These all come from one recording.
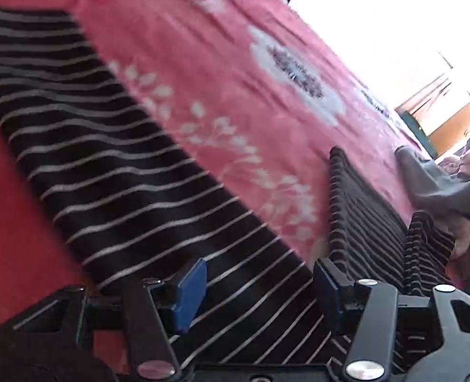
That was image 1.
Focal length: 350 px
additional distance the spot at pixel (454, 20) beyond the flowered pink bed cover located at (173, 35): 235.5 centimeters.
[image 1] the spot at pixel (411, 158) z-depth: 59.8 centimeters.
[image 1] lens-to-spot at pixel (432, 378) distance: 5.2 centimeters.
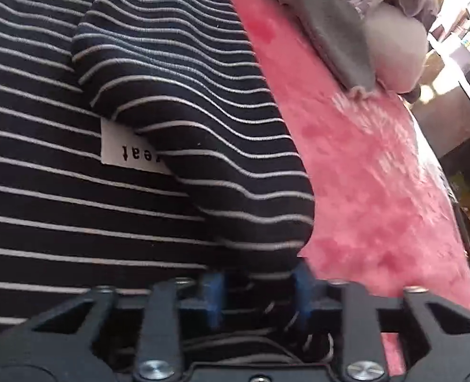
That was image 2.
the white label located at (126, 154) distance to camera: 15.5 centimeters.
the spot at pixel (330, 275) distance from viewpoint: 21.1 centimeters.
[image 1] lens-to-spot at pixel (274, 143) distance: 33.4 centimeters.
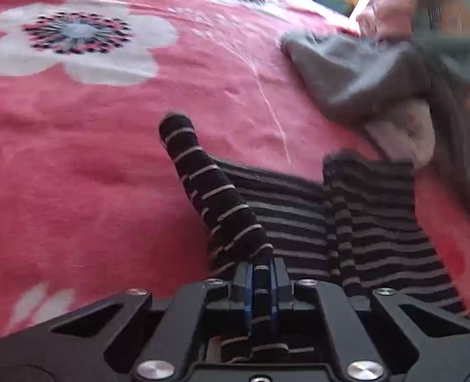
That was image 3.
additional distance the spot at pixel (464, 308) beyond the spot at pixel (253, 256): 5.0 centimeters.
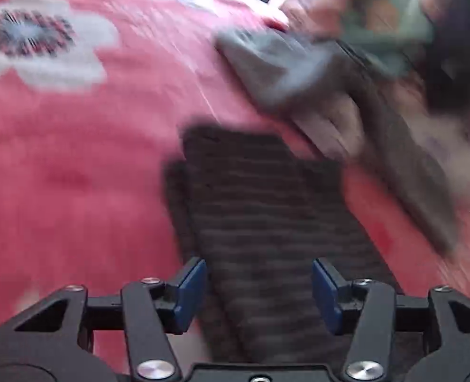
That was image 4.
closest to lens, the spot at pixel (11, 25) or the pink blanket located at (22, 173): The pink blanket located at (22, 173).
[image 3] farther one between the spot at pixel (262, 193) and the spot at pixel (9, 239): The spot at pixel (262, 193).
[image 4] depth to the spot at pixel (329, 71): 38.7 centimeters.
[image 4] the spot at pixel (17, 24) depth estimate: 30.1 centimeters.
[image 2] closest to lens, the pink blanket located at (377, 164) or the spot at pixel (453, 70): The pink blanket located at (377, 164).
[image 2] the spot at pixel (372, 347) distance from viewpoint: 6.8 centimeters.
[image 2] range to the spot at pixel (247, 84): 20.6 centimeters.
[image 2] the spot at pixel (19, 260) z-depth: 10.3 centimeters.
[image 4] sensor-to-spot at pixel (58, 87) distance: 26.9 centimeters.
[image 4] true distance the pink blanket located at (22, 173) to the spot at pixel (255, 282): 16.3 centimeters.
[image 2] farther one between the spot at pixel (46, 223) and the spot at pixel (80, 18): The spot at pixel (80, 18).
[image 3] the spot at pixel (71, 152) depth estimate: 21.1 centimeters.
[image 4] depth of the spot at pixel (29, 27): 30.7 centimeters.
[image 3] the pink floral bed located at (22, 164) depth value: 18.9 centimeters.
